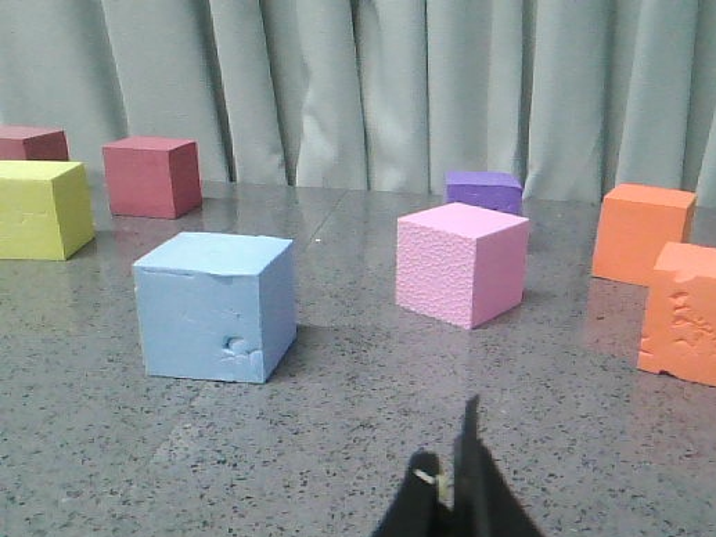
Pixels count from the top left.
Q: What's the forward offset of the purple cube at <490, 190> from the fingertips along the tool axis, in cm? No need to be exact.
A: around 44 centimeters
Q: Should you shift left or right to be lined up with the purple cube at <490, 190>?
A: right
